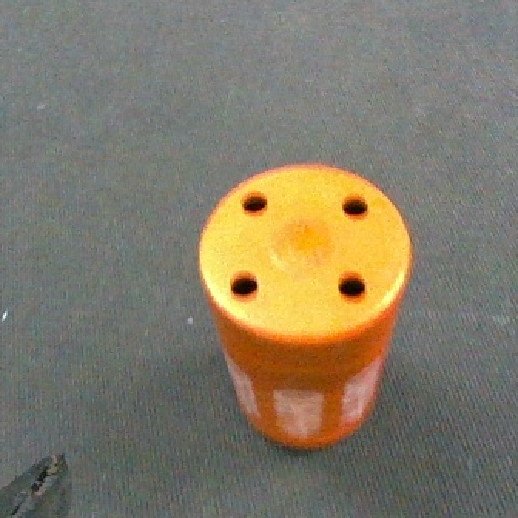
Q1. What's the hand-relative offset to the orange cap at (306,299)? Reply in plain English.
A1. The arm brings its fingertips to the orange cap at (306,299) by translating the gripper 0.2 centimetres to the left, 1.2 centimetres up and 2.8 centimetres forward.

